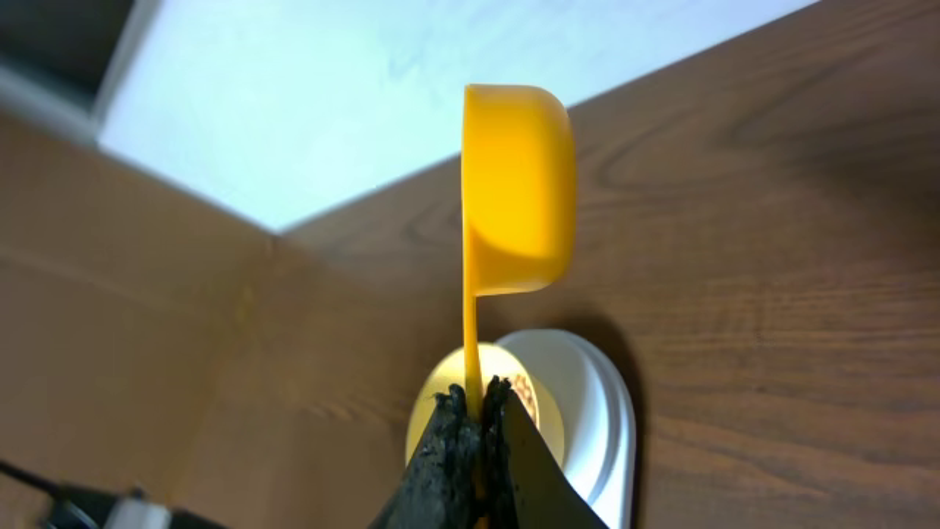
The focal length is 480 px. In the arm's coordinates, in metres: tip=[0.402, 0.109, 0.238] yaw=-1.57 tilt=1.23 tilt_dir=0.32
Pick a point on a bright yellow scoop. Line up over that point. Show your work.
Bright yellow scoop: pixel (517, 169)
Going straight down, the gripper lands: below the image
Error right in the image ≈ 0.023 m
Error up in the image ≈ 0.056 m
Image right, in the arm's axes = (cos(yaw), sin(yaw)) = (cos(-1.57), sin(-1.57)) = (0.001, -1.000)
Image up, in the arm's axes = (-sin(yaw), cos(yaw)) = (1.000, 0.001)
Move = error right × image right + error up × image up = 0.023 × (0.001, -1.000) + 0.056 × (1.000, 0.001) = (0.056, -0.023) m
New position = tip + move = (0.402, 0.109) + (0.056, -0.023) = (0.458, 0.086) m
Distance to move = √(0.056² + (-0.023)²) = 0.061 m
Lined up already (within 0.02 m)? 0.061 ≥ 0.02, so no
